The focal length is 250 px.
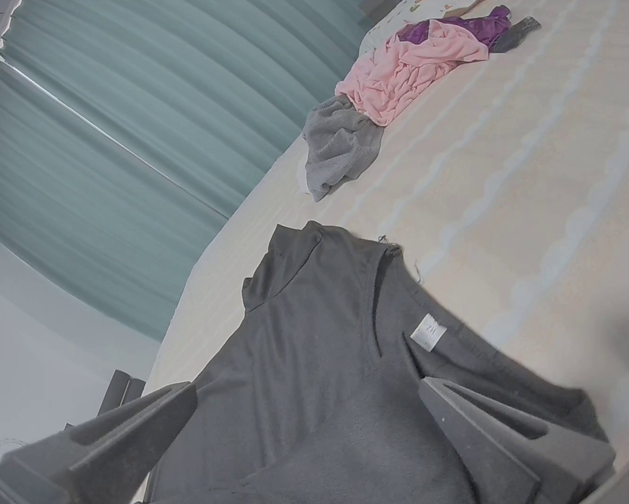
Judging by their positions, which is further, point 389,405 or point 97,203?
point 97,203

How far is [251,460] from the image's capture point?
18.6 centimetres

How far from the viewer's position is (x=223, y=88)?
128.6 cm

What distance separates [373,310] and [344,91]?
0.409m

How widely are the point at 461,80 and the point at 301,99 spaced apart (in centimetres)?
134.7

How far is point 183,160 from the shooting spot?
1.463m

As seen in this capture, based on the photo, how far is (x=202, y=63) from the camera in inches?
46.47

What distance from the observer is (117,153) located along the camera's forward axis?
133.4 cm

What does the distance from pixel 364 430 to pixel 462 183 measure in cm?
21.1

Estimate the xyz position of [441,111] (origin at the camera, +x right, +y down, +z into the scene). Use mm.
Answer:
(175, -192, 290)

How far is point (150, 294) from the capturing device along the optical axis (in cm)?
199.2

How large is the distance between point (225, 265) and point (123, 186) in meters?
1.421

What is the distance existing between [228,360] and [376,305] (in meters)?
0.252

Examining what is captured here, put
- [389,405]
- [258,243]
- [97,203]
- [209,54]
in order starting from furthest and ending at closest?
[97,203], [209,54], [258,243], [389,405]

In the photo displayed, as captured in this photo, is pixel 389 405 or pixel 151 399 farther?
pixel 389 405

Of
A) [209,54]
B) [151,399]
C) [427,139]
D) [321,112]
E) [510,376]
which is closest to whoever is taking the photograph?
[151,399]

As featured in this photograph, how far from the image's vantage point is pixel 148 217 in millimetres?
1621

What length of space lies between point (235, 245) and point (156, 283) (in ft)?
5.481

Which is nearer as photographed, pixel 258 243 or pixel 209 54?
pixel 258 243

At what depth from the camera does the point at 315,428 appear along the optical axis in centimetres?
16.5

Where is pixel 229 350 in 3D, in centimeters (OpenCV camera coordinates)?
(-13.0, 15.1, 34.6)

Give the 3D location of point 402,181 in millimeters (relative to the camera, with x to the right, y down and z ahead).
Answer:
(102, -82, 273)

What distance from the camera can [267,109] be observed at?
4.590 feet
